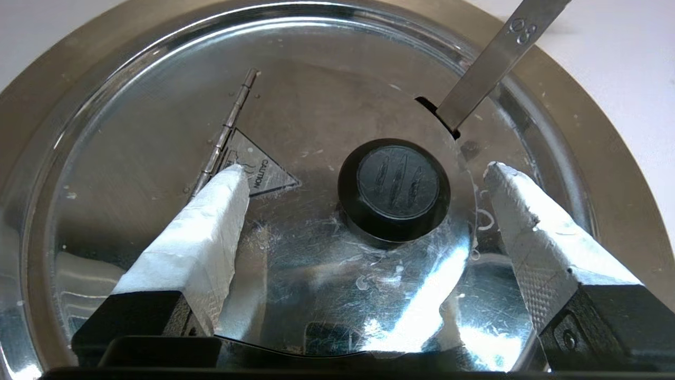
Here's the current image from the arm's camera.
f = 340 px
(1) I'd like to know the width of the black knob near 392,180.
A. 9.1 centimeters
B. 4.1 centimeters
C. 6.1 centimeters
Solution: B.
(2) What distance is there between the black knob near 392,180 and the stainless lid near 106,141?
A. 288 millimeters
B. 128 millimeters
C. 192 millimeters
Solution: B.
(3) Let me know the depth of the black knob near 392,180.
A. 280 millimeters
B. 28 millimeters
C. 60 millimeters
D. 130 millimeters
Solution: D.
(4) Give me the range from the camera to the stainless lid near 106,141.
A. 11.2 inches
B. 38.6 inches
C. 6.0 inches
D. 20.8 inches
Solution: C.
